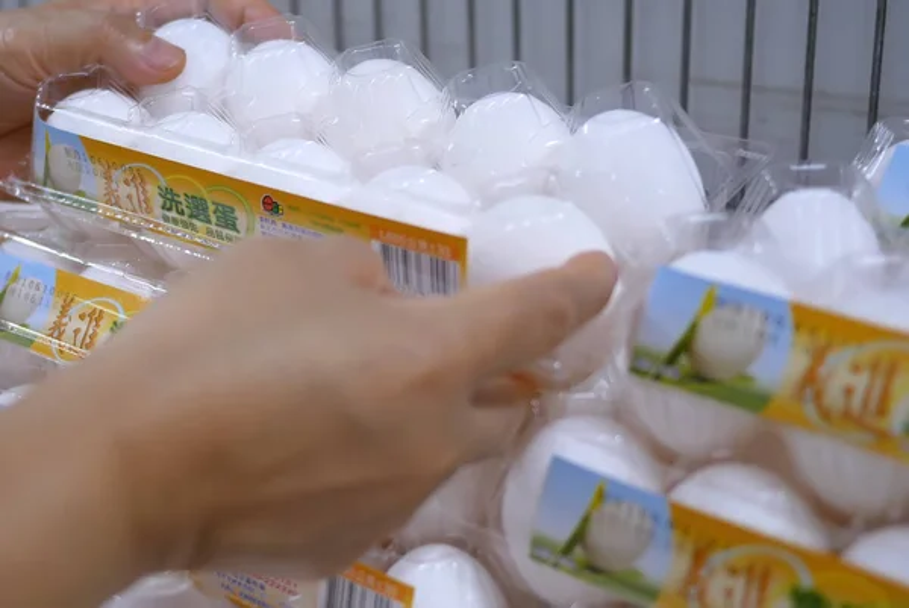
<question>Compute the real length of the white egg at (693,410). Reply in plain English.</question>
<answer>I make the white egg at (693,410) about 60 mm.</answer>
<question>Please work out how wide the white egg at (693,410) is. Reply in plain English.</question>
<answer>Just about 37 mm.</answer>
<question>wondering how long the yellow product label at (234,208) is
Reply in plain English.</question>
<answer>About 150 mm, I think.</answer>
